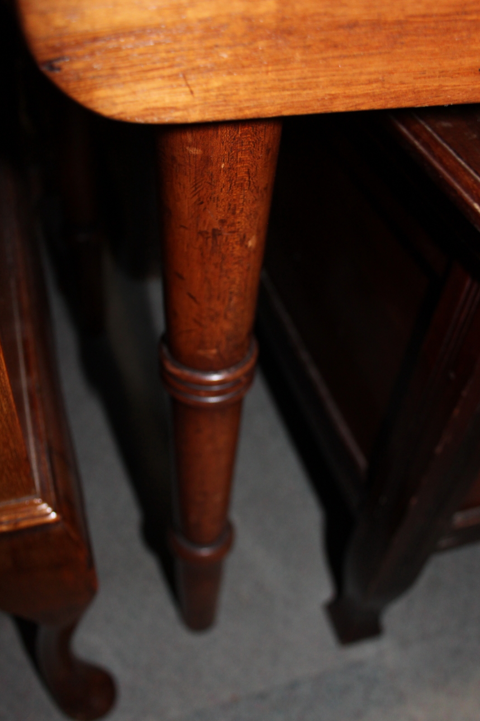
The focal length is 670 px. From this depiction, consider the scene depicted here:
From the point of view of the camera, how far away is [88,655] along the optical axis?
0.89 meters

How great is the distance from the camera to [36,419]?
0.52m

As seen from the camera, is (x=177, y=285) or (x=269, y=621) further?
(x=269, y=621)

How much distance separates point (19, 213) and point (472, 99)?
525mm

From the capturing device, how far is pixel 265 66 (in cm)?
31

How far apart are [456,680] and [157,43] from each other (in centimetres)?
89

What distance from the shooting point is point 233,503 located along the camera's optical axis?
41.5 inches

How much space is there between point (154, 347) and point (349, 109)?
0.95 m

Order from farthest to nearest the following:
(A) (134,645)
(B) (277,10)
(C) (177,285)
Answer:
(A) (134,645) > (C) (177,285) > (B) (277,10)

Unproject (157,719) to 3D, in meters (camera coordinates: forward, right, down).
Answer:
(0.83, -0.10, 0.45)

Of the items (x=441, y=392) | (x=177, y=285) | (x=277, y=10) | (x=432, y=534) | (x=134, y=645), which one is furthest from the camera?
(x=134, y=645)

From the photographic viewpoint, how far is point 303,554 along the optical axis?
1.00 m

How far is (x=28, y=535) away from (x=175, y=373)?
16cm

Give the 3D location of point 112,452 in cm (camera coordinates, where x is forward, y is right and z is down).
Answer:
(110, -21, 15)

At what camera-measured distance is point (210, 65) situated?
298 millimetres

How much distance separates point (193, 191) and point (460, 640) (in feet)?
2.65

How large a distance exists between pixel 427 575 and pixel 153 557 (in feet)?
1.34

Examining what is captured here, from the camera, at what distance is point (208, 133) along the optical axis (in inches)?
13.6

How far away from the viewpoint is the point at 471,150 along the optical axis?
0.46m

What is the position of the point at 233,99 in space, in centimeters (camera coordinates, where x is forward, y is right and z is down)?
(31, 0, -12)

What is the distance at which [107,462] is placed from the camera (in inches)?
42.8

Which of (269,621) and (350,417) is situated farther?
(269,621)

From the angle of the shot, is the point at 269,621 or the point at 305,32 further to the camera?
the point at 269,621
